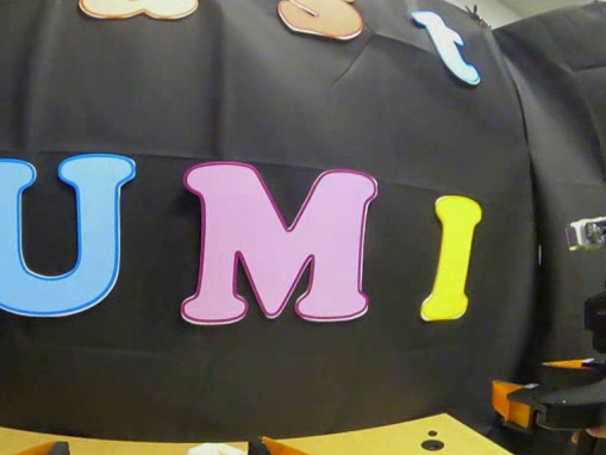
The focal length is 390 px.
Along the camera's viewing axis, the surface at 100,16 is 563 mm out.
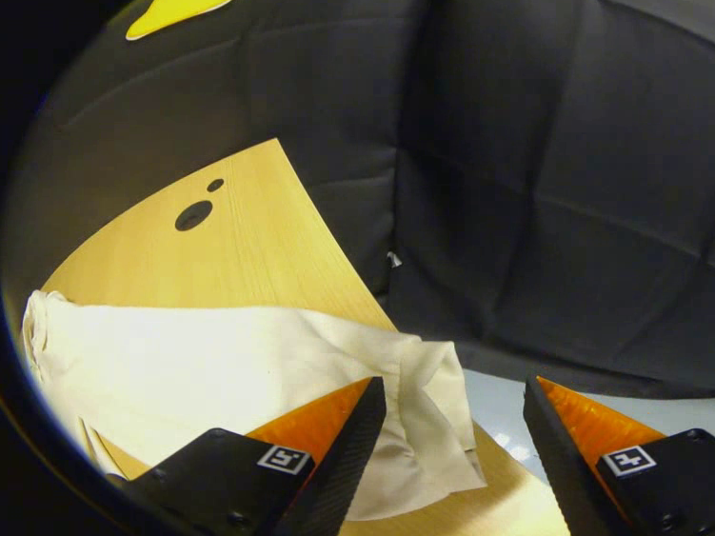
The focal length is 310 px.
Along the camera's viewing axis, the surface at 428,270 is 645 mm out.
